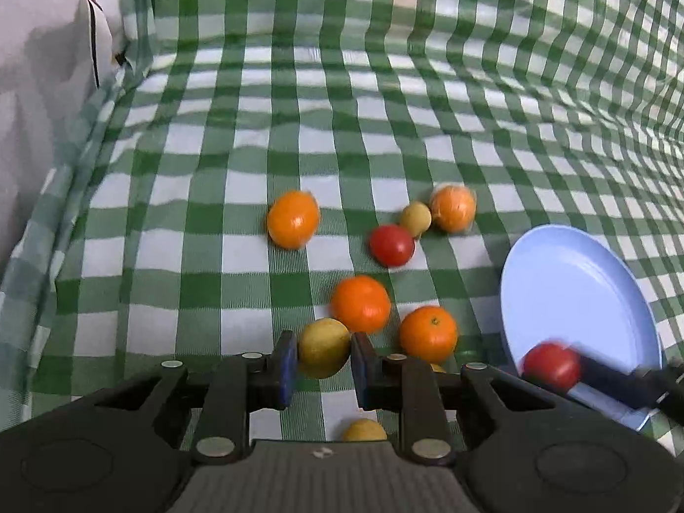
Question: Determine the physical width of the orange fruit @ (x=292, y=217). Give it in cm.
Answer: The orange fruit @ (x=292, y=217) measures 4.2 centimeters across.

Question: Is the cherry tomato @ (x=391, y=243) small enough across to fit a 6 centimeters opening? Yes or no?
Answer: yes

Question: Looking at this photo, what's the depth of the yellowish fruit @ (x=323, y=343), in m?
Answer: The yellowish fruit @ (x=323, y=343) appears at a camera distance of 0.143 meters.

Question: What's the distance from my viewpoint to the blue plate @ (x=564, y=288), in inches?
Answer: Measured from the camera, the blue plate @ (x=564, y=288) is 10.9 inches away.

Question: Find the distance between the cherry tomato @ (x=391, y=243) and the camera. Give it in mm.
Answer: The camera is separated from the cherry tomato @ (x=391, y=243) by 266 millimeters.

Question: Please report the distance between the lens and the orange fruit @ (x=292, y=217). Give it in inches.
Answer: From the lens, the orange fruit @ (x=292, y=217) is about 9.8 inches away.

